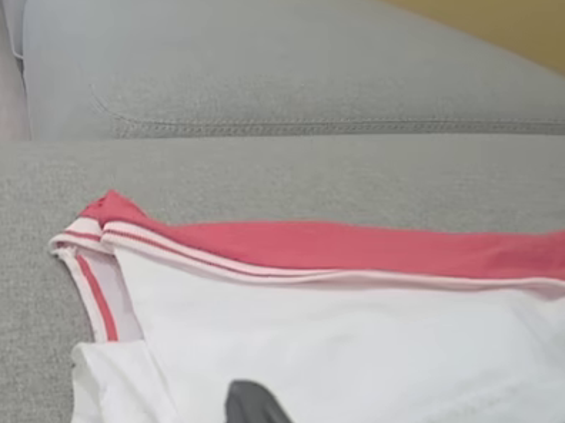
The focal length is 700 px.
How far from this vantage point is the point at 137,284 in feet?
0.763

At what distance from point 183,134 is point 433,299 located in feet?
1.422

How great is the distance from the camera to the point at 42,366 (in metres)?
0.211

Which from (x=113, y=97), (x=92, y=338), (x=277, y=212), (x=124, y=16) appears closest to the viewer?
(x=92, y=338)

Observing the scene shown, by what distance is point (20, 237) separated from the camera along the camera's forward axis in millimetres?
283

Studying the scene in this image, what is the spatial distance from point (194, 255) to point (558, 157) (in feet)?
0.976

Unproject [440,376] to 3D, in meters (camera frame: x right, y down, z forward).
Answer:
(0.041, 0.044, 0.198)

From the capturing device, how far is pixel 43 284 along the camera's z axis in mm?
254

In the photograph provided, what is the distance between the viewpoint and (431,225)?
1.136 feet

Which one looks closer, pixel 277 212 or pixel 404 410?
pixel 404 410

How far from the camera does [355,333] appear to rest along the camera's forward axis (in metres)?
0.215

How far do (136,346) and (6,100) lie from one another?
171.6cm

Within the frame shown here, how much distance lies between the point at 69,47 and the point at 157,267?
71.4 cm

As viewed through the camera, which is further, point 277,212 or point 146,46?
point 146,46

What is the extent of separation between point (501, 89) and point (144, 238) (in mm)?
603

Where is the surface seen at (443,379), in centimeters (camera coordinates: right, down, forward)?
(4.2, 4.5, 19.7)

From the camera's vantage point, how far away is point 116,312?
0.762 feet

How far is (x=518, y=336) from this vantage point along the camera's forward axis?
21.2 cm

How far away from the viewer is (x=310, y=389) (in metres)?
0.196

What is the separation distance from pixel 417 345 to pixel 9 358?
0.124m

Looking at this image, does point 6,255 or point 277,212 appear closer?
point 6,255

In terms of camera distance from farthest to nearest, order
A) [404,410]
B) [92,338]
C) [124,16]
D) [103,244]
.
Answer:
[124,16] > [103,244] > [92,338] > [404,410]

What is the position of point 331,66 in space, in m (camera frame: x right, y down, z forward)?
(0.042, -0.138, 0.758)
